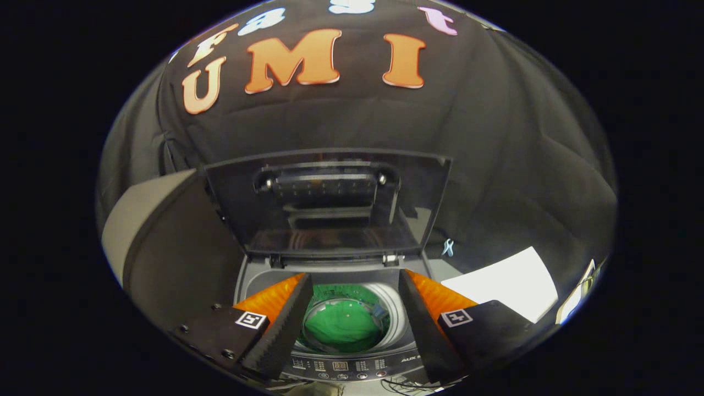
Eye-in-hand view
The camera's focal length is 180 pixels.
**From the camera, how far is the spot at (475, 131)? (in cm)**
around 64 centimetres

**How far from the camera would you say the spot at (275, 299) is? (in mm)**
around 98 millimetres

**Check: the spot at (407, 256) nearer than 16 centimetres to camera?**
no

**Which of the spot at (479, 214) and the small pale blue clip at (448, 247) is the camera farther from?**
the small pale blue clip at (448, 247)

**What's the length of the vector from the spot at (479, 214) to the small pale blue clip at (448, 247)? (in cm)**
around 36 centimetres

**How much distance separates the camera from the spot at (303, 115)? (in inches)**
around 24 inches

